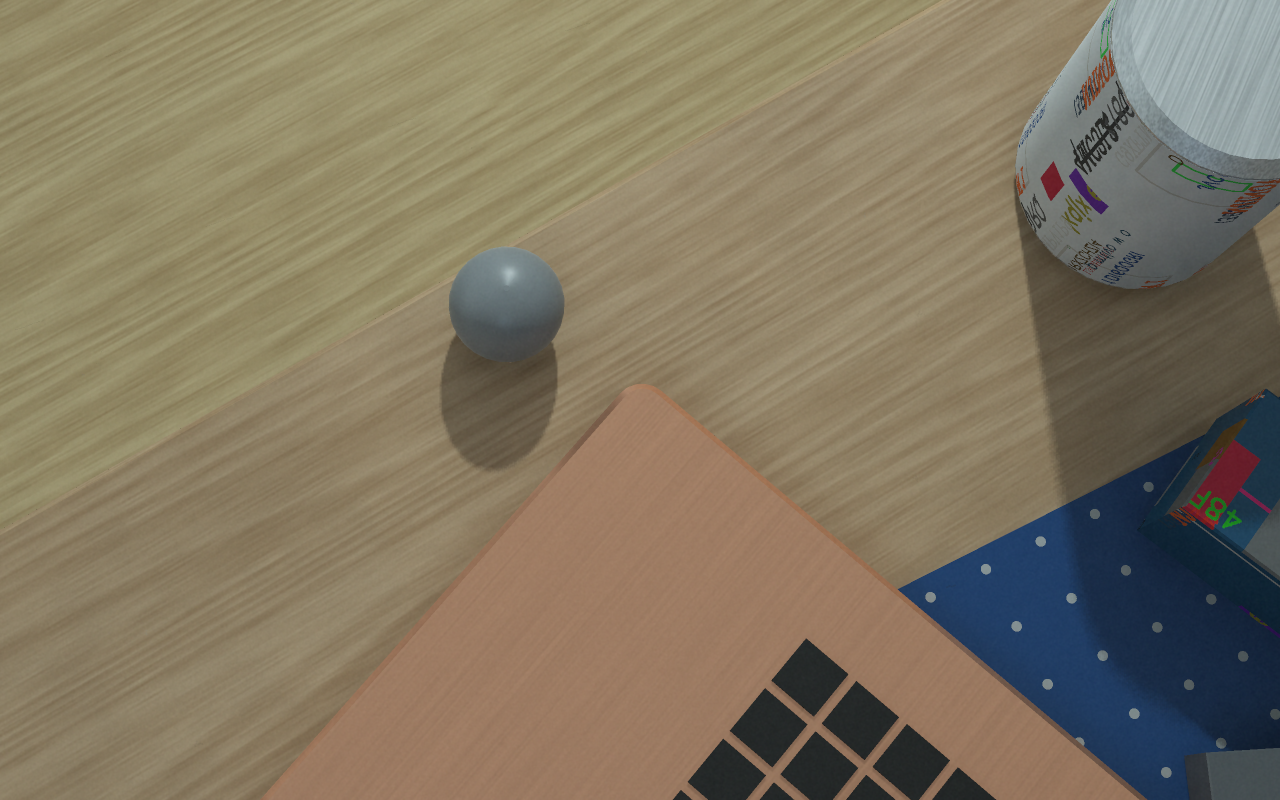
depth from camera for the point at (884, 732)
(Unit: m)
about 0.558 m
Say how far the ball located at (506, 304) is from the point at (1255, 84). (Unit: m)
about 0.215 m
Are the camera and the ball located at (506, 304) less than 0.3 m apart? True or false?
false
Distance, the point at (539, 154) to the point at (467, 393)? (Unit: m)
about 0.850 m
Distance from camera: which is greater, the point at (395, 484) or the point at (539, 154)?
the point at (539, 154)
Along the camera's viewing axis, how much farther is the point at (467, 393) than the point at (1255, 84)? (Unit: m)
about 0.080 m
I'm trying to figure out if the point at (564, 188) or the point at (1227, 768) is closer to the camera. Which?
the point at (1227, 768)
